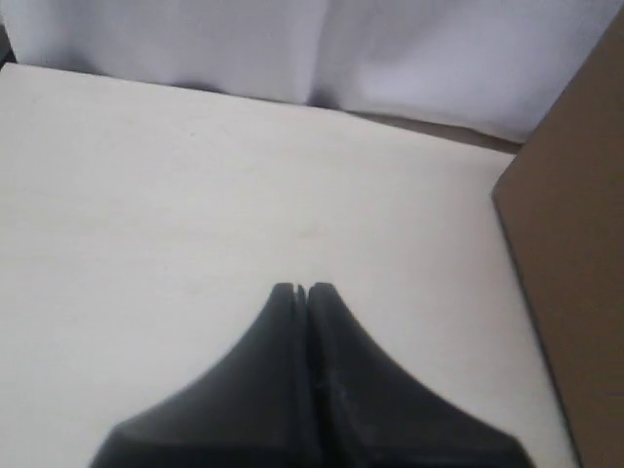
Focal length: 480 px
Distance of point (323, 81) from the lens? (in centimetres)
Looks like 38.5 centimetres.
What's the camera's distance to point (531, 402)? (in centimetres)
Its depth is about 27.5 centimetres.
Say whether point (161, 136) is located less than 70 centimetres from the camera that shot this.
yes
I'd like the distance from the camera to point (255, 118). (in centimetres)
I'd say 38.7 centimetres.
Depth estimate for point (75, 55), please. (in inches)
It's about 15.2 inches away.
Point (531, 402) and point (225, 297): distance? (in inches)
My estimate is 7.3 inches.
